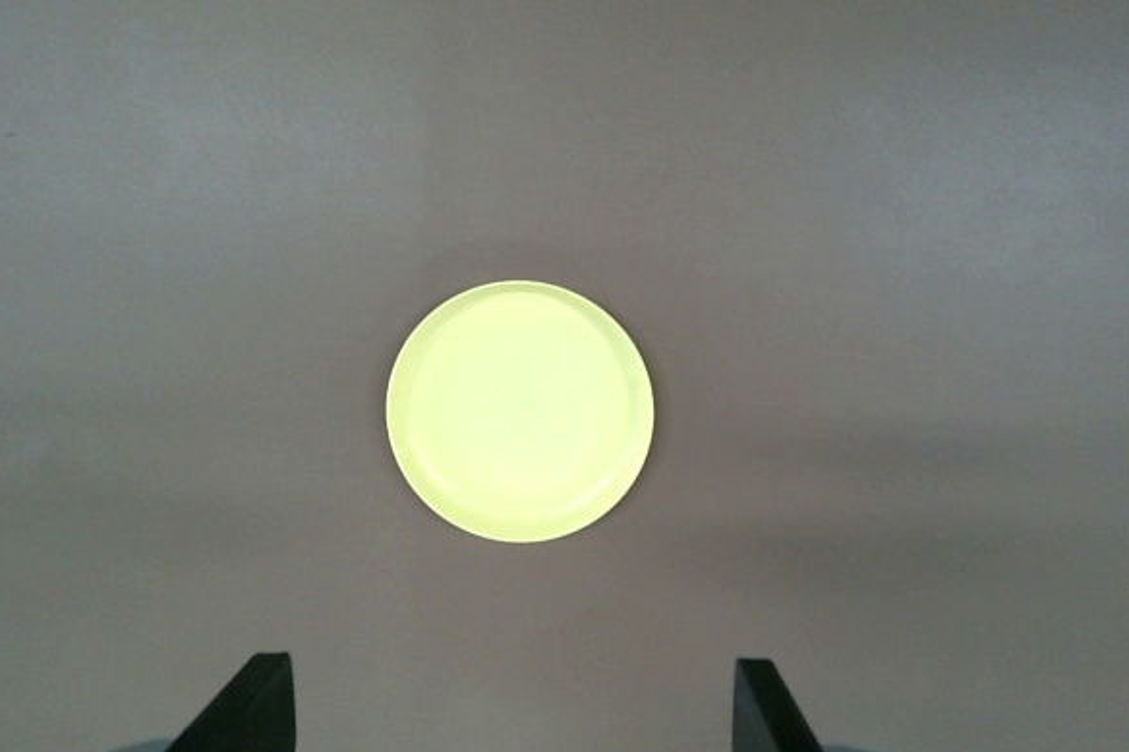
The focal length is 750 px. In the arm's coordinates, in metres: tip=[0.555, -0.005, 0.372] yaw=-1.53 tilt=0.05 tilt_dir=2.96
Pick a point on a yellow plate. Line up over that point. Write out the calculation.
Yellow plate: at (521, 391)
Going straight down, the gripper lands at: (556, 403)
Gap right in the image ≈ -0.025 m
Gap up in the image ≈ 0.009 m
Image right, in the arm's axes = (cos(yaw), sin(yaw)) = (cos(-1.53), sin(-1.53)) = (0.041, -0.999)
Image up, in the arm's axes = (-sin(yaw), cos(yaw)) = (0.999, 0.041)
Move = gap right × image right + gap up × image up = -0.025 × (0.041, -0.999) + 0.009 × (0.999, 0.041) = (0.008, 0.025) m
Goal = tip + move = (0.555, -0.005) + (0.008, 0.025) = (0.563, 0.020) m
Length of the move = √(0.008² + 0.025²) = 0.026 m
Lined up already (within 0.02 m)? 0.026 ≥ 0.02, so no
